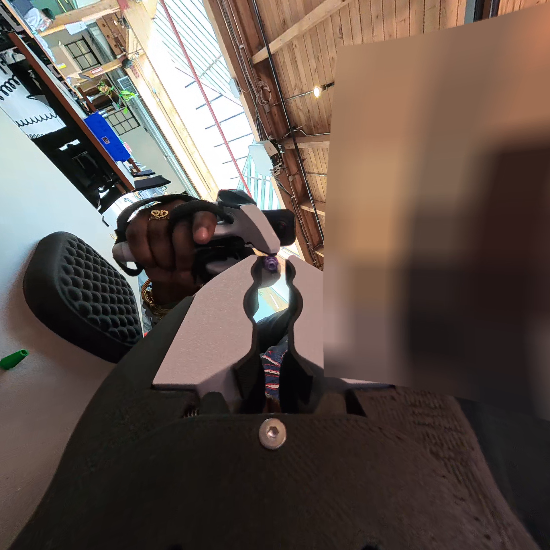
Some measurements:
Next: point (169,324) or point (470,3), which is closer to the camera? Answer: point (169,324)
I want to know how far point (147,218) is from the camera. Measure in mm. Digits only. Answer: 185
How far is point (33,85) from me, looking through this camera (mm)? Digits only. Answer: 1219
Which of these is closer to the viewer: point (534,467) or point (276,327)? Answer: point (534,467)
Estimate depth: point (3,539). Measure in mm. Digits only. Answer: 93
